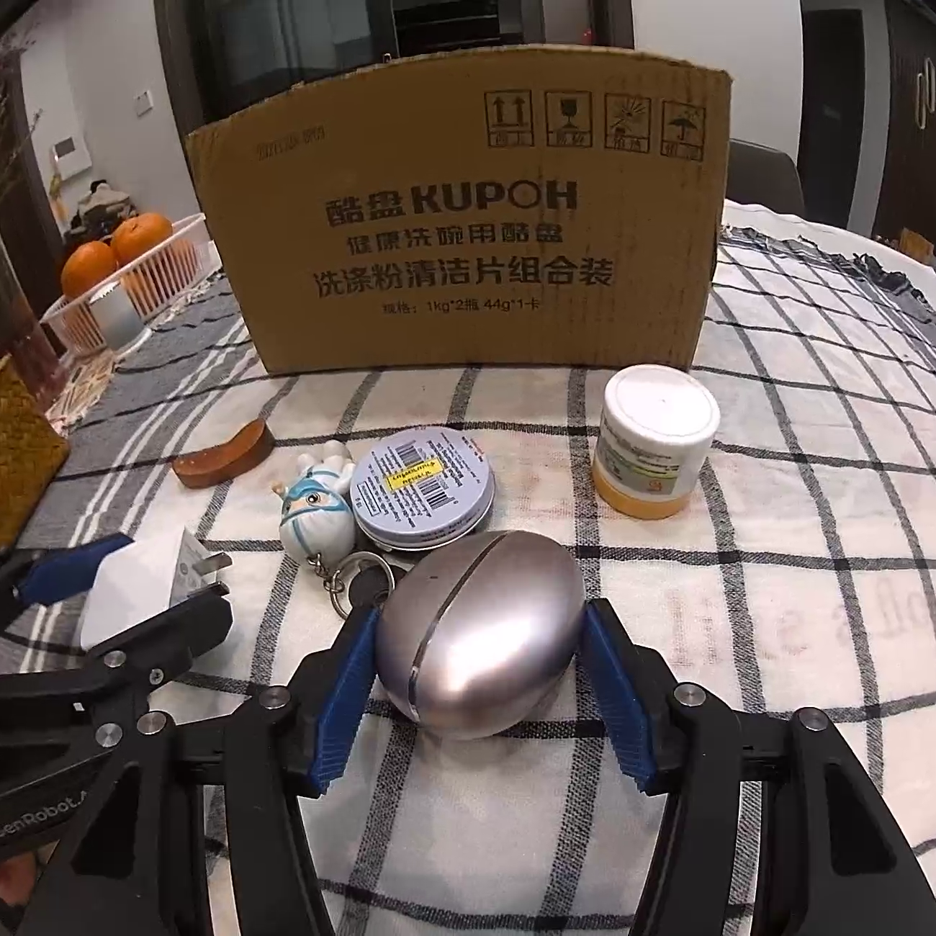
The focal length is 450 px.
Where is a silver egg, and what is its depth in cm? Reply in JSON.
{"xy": [480, 638], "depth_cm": 9.4}
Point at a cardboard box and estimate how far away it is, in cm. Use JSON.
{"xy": [466, 238], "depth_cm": 15.7}
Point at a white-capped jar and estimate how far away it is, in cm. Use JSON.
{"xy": [657, 451], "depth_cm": 12.4}
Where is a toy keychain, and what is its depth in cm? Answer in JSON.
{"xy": [318, 515], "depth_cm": 13.4}
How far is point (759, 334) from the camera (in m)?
0.224
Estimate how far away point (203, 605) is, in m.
0.113
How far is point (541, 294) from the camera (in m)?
0.175
